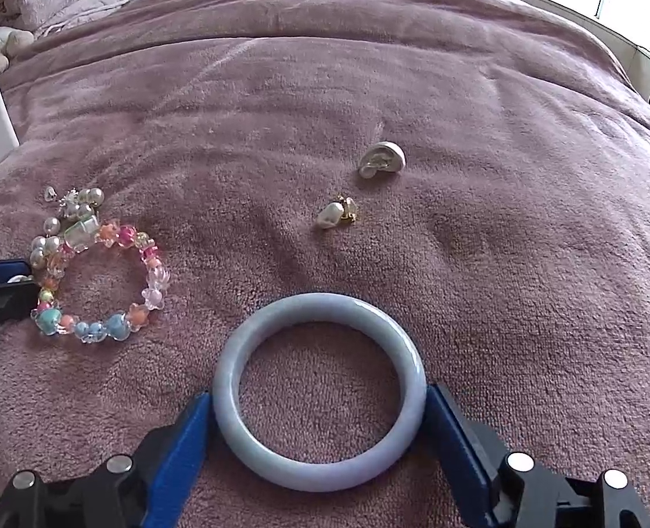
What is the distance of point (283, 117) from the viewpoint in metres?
0.23

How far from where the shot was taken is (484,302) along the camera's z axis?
5.17 inches

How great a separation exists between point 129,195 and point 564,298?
0.23 metres

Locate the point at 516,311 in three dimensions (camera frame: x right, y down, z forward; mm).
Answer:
(76, 17, 127)

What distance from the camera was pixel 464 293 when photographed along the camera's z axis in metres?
0.14

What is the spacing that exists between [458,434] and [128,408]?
0.11m

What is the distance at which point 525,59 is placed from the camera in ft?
1.11

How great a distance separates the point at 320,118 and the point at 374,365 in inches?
6.63

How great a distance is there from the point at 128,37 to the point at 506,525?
66.6 centimetres

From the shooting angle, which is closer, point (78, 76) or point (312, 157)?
point (312, 157)

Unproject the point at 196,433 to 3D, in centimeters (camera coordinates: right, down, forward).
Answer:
(-3.7, 4.8, 8.8)

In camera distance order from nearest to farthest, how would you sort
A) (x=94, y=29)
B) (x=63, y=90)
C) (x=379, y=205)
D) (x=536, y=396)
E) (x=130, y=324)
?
(x=536, y=396) < (x=130, y=324) < (x=379, y=205) < (x=63, y=90) < (x=94, y=29)

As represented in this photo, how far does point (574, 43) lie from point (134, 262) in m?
0.69

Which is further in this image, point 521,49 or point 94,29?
point 94,29

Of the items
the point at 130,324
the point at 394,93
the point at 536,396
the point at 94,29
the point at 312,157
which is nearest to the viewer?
the point at 536,396

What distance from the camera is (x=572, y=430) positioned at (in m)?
0.09

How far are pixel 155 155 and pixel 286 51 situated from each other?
19.8 centimetres

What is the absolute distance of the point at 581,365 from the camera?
10.7 centimetres

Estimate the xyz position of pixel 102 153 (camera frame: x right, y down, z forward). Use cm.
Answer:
(-16.0, -8.5, 21.4)

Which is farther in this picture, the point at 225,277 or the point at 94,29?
the point at 94,29

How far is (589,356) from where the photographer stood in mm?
109

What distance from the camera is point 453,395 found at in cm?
10.9

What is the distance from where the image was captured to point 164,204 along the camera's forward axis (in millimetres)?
172
